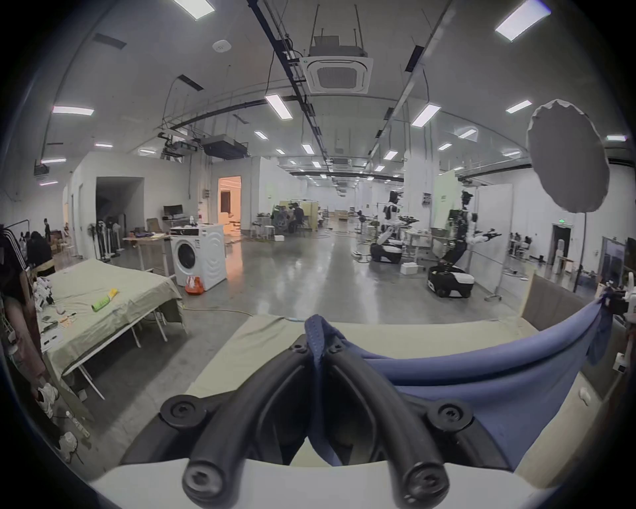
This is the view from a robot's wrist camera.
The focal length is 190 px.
the spot at pixel [365, 261] camera distance	4.1 m.
the spot at pixel [353, 107] camera distance	5.6 m.
the spot at pixel [179, 321] camera distance	1.3 m.
the spot at pixel [441, 117] camera distance	4.9 m.
the spot at pixel [314, 308] camera distance	2.1 m.
the spot at pixel [260, 300] camera distance	2.2 m.
depth to the spot at pixel [181, 251]	2.1 m.
line length the spot at pixel [260, 300] to the spot at pixel [181, 251]	1.3 m.
